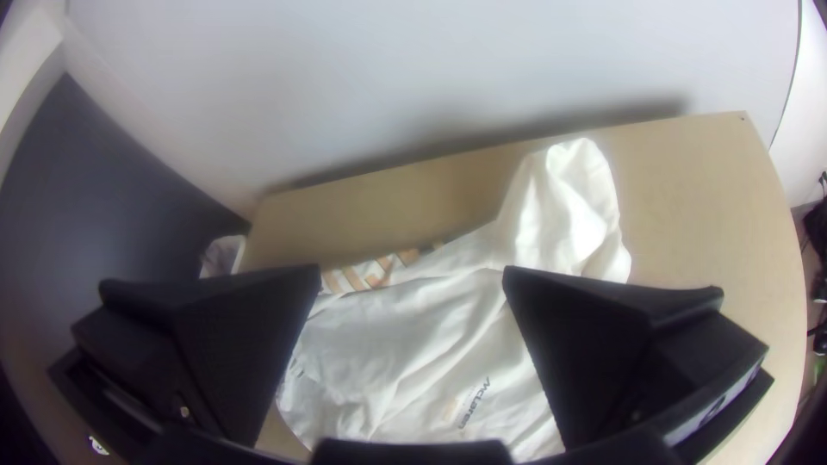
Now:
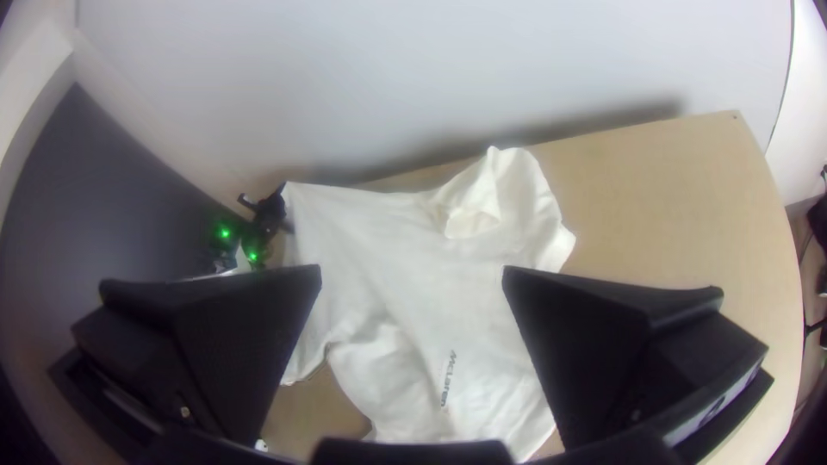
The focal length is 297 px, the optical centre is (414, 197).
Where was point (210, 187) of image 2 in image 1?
[199, 180]
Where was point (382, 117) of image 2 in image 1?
[374, 109]
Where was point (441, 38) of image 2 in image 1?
[438, 26]
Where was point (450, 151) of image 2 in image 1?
[444, 145]
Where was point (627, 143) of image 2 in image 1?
[632, 141]
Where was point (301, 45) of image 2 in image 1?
[291, 32]
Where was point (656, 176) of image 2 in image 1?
[662, 178]
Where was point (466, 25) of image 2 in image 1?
[465, 13]
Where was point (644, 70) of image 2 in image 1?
[649, 66]
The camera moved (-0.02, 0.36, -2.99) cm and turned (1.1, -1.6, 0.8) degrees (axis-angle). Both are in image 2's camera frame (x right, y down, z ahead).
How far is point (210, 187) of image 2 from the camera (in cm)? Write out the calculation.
Same point in image 1: (199, 180)
Lens distortion: too large to triangulate
Depth ≈ 134.2 cm
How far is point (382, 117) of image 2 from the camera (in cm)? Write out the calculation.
Same point in image 1: (374, 109)
Lens distortion: small
With the camera's turn undone = (374, 109) rotated by (-1.1, 1.6, -0.8) degrees = (381, 116)
Parallax in x = 381 - 382 = -1 px, too small to triangulate
Depth ≈ 65.6 cm
